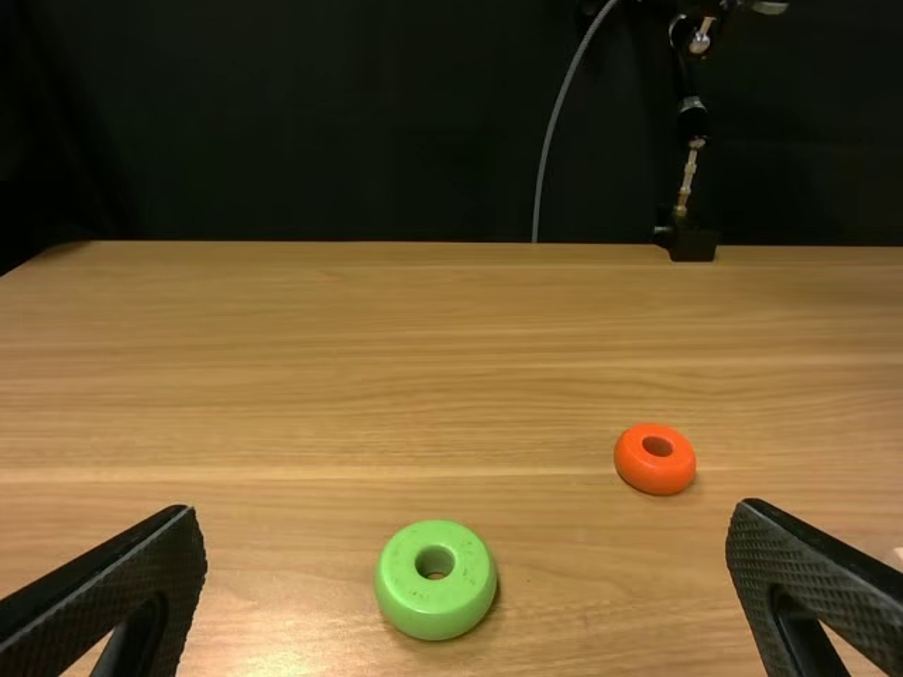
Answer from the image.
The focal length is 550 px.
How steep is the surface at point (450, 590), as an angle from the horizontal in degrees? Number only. 3
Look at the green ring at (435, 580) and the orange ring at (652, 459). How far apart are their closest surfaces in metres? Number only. 0.10
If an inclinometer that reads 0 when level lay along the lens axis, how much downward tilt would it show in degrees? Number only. 31
